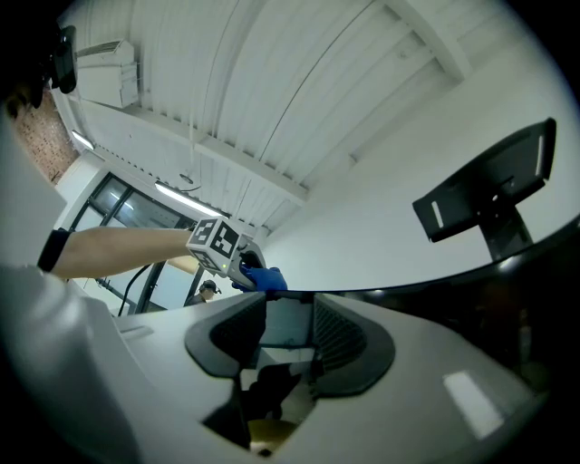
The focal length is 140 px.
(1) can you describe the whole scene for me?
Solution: it's a fisheye view from a gripper, looking up at a white room with a beamed ceiling and big dark-framed windows. an arm reaches in from the left with a device covered in black and white square markers, next to something blue. there's a black panel on a stand on the right, and someone in a cap in the background.
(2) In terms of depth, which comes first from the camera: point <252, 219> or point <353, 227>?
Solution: point <353, 227>
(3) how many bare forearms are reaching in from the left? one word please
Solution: one
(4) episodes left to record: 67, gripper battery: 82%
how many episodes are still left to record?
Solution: 67 episodes
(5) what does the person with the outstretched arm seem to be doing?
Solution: handling something blue with a hand-held device
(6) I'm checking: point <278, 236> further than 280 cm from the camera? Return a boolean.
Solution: false
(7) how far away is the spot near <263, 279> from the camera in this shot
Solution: 31 cm
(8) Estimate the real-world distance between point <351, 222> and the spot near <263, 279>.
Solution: 74 cm
